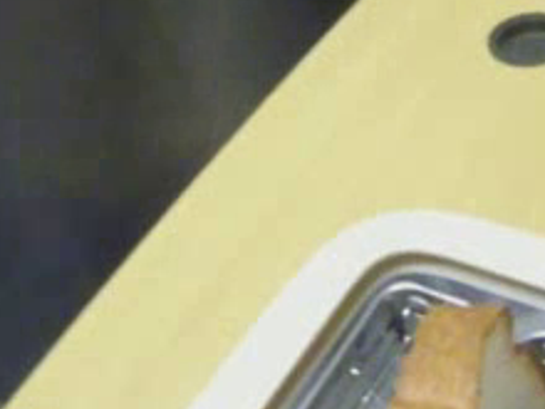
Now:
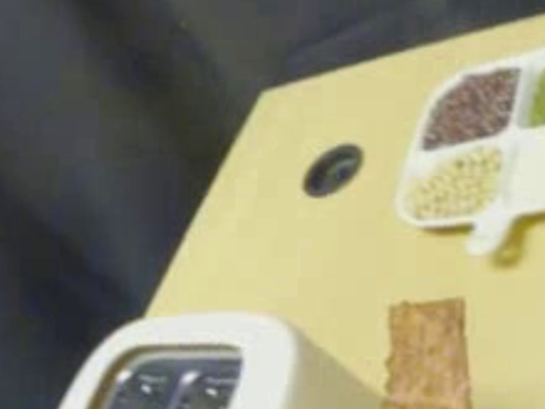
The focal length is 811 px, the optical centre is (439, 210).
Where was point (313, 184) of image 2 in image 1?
[499, 45]
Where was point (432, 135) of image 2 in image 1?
out of view
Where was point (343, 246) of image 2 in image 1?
[529, 133]
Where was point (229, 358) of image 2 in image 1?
out of view
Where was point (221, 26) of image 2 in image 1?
out of view
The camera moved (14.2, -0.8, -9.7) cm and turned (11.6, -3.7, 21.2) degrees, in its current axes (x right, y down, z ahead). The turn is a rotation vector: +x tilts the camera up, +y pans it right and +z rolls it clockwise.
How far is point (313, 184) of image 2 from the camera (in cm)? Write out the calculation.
In image 1: (499, 45)
Lens distortion: too large to triangulate
Estimated depth ≈ 61.6 cm
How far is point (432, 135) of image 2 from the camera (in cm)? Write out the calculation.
In image 1: out of view, so can't triangulate
Estimated depth ≈ 55.8 cm
